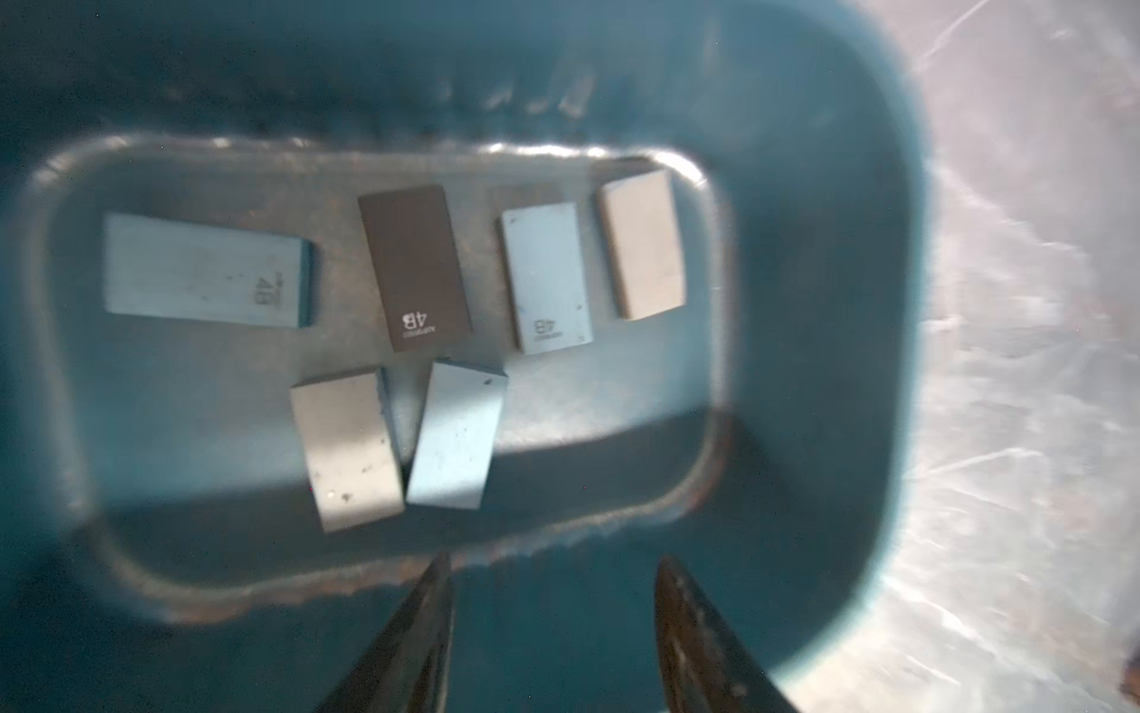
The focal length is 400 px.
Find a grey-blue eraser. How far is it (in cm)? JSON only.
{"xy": [540, 231], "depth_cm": 12.8}
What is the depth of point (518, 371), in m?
0.143
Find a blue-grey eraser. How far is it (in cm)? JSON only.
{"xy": [184, 271], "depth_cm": 10.6}
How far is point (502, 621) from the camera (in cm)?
12.7
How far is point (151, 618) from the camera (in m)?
0.119
